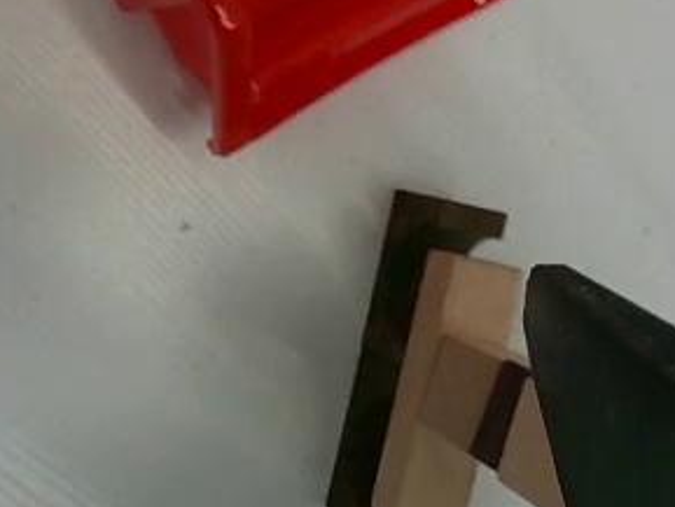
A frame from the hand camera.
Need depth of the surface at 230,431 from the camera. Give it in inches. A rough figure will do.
13 inches.
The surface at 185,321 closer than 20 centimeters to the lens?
No.
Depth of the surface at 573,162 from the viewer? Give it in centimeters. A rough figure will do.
37 centimeters.
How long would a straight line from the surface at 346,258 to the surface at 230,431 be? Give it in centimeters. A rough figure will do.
7 centimeters.
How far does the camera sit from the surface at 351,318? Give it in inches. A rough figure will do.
13 inches.
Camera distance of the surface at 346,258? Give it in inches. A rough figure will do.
13 inches.
